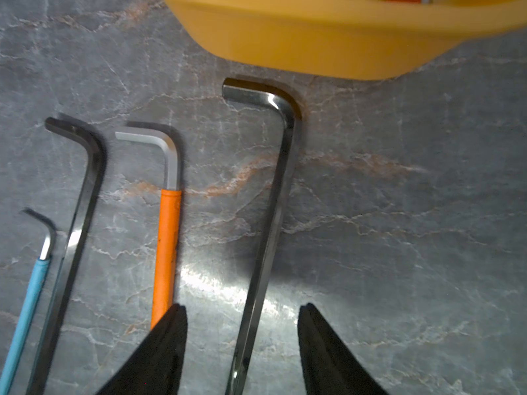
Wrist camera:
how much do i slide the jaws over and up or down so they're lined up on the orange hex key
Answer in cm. Go 5.9cm to the left and 5.9cm up.
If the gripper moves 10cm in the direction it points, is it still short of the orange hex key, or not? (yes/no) no
